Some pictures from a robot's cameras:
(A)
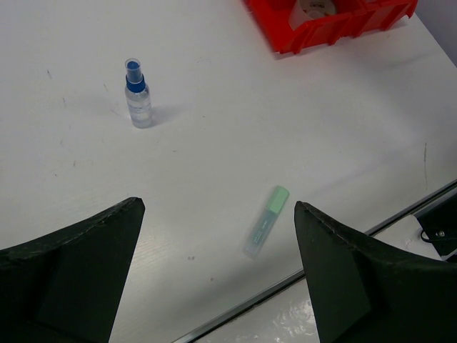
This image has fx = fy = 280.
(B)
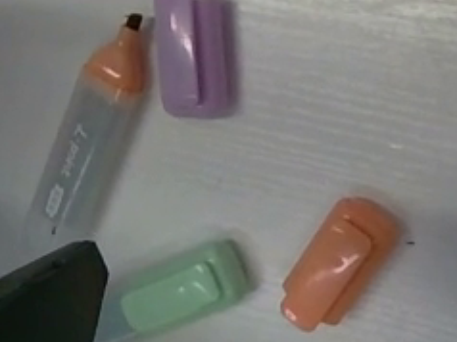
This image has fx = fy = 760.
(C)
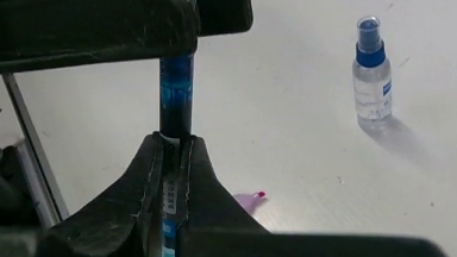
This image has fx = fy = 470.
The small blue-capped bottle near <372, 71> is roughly 31 mm across.
